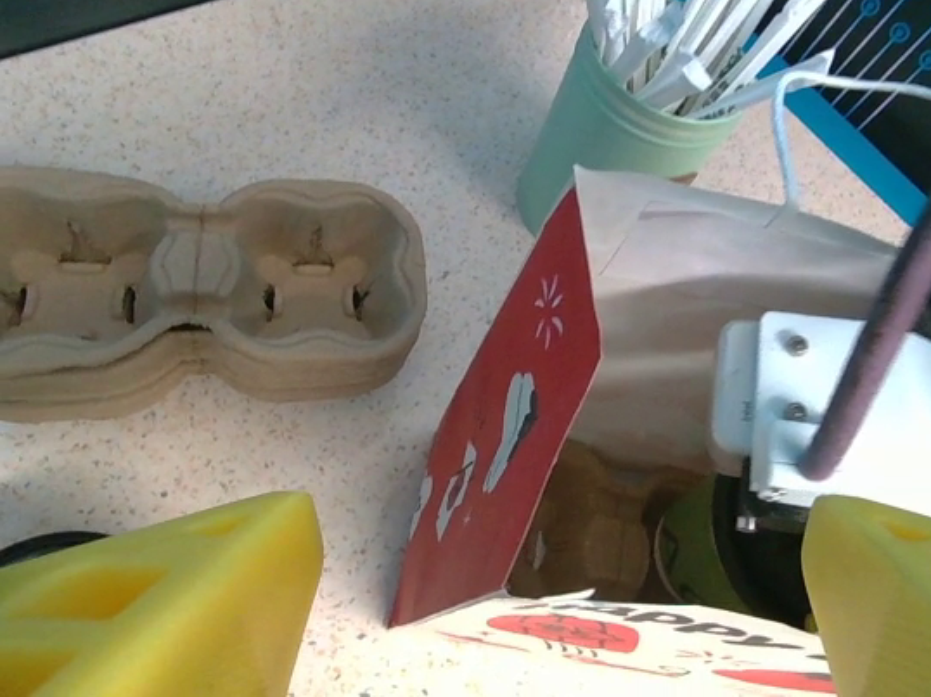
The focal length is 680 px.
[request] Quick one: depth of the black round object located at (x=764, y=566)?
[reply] Roughly 254 mm
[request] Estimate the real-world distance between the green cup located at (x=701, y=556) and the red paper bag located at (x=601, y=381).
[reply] Roughly 86 mm
